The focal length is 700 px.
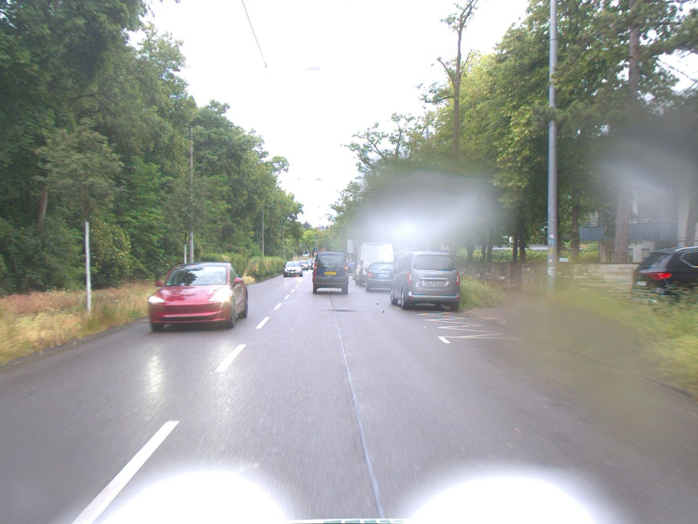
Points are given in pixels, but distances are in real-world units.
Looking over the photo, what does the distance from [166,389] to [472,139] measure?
28621 mm

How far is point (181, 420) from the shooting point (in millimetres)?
6686

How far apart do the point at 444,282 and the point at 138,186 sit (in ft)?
90.4

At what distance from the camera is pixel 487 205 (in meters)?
32.8

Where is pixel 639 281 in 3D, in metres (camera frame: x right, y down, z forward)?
(7.35, 0.46, 17.89)

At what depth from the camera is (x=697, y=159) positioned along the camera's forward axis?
1520cm

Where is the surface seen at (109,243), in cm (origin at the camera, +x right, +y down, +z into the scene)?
(-1159, -85, 3399)

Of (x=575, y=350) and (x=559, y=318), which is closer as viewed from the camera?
(x=575, y=350)

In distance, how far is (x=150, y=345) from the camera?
12.6 m

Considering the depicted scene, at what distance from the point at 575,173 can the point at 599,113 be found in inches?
237

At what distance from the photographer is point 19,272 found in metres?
25.6

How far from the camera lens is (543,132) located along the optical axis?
25894 mm

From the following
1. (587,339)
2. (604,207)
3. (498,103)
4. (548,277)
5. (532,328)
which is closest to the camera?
(587,339)

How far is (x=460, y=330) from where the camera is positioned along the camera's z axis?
51.3 feet

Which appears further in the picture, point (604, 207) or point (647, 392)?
point (604, 207)

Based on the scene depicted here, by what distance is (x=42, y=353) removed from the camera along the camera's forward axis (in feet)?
38.1

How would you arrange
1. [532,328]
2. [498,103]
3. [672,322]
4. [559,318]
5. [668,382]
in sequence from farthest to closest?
[498,103], [532,328], [559,318], [672,322], [668,382]

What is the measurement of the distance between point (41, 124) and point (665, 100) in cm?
2220

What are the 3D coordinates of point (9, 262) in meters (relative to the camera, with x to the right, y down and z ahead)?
(-12.47, 0.01, 25.78)

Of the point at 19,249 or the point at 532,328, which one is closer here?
the point at 532,328

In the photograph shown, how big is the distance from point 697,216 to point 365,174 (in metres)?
44.1

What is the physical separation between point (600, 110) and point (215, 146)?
48309 mm

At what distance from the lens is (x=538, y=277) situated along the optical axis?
93.2ft
